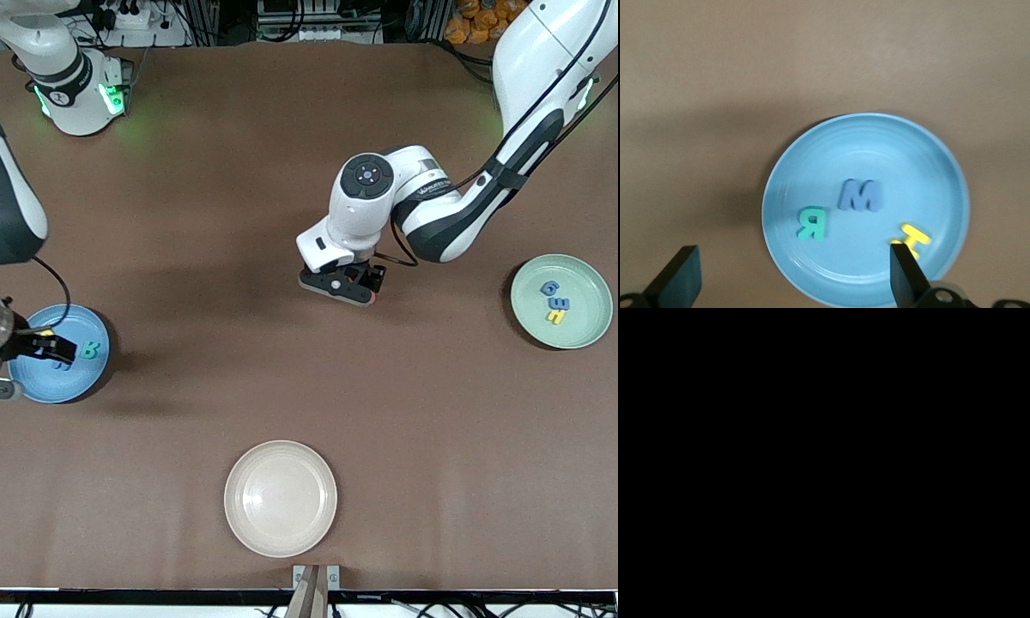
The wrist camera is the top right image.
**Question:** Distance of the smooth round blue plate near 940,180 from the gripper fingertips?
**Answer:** 20.2 centimeters

